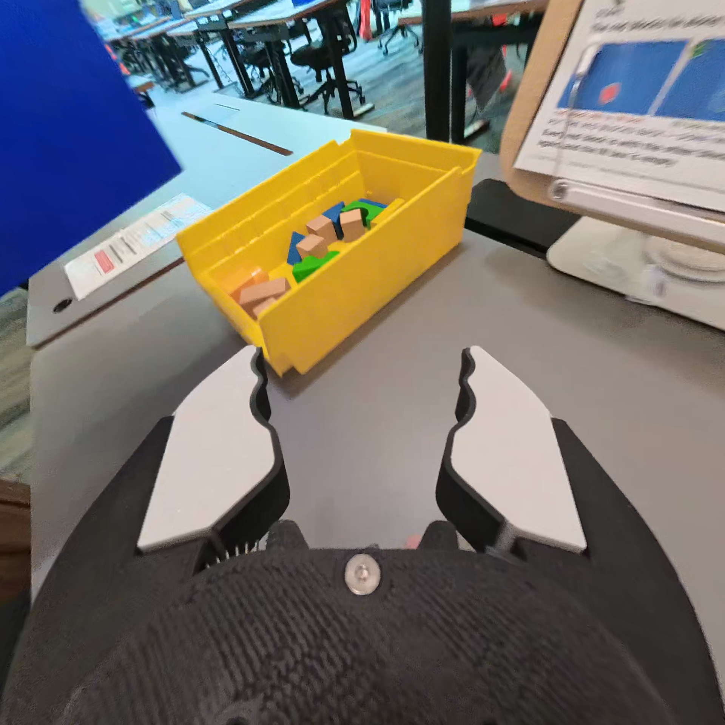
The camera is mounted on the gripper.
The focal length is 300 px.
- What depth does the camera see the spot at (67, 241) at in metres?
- 0.185 m.
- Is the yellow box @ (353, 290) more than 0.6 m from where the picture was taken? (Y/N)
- N.
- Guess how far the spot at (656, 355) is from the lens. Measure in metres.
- 0.255 m.
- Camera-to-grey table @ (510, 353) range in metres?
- 0.287 m.
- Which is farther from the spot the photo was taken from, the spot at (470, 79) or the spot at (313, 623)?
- The spot at (470, 79).
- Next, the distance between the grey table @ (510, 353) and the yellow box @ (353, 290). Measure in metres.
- 0.161 m.
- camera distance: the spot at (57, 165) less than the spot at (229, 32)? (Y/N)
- Y.
